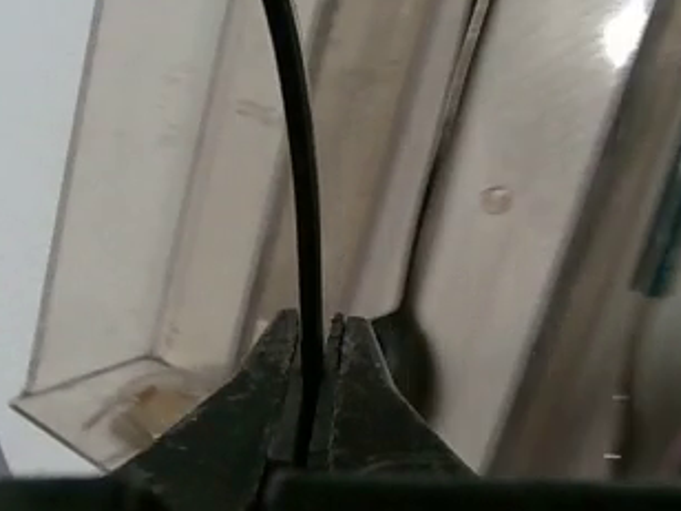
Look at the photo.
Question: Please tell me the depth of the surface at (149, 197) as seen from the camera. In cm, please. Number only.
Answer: 31.2

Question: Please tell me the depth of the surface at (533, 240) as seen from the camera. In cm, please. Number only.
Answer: 26.2

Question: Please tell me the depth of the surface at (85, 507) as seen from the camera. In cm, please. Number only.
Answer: 3.7

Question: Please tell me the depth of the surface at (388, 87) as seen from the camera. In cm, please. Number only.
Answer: 26.4

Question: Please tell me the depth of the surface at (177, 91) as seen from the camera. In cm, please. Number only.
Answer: 30.3

